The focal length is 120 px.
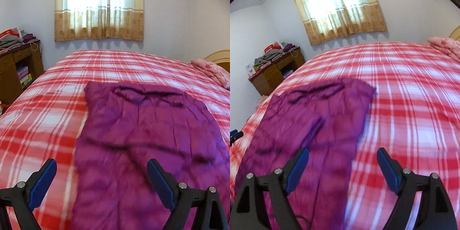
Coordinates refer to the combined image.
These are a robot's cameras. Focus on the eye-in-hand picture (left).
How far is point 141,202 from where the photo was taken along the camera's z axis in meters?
0.138

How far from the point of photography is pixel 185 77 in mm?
689

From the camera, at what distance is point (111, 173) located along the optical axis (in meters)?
0.166

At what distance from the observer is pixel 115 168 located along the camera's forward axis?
17.3cm

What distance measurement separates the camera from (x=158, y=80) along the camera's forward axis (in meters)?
0.556

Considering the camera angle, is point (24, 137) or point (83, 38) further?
point (83, 38)

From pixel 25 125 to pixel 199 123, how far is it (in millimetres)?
467

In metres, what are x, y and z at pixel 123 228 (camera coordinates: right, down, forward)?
(0.018, 0.149, 0.107)

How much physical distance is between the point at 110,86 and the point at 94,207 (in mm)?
329

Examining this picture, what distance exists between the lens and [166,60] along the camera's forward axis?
3.536ft

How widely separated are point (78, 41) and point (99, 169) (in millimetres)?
2179

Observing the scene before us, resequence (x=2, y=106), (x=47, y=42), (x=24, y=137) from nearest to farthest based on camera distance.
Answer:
(x=24, y=137) → (x=2, y=106) → (x=47, y=42)

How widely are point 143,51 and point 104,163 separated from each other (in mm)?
2180

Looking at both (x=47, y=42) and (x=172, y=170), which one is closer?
(x=172, y=170)

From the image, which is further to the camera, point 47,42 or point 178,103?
point 47,42

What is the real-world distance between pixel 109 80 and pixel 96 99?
0.217 meters

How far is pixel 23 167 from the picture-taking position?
0.164 metres

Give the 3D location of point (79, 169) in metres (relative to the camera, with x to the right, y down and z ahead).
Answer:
(-0.058, 0.089, 0.177)

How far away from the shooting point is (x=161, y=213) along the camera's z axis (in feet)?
0.404

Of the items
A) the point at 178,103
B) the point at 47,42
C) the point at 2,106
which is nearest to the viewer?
the point at 178,103

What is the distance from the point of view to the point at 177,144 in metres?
0.217

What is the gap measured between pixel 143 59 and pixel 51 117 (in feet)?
2.909

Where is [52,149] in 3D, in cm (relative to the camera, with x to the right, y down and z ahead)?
(-12.2, 6.8, 21.0)
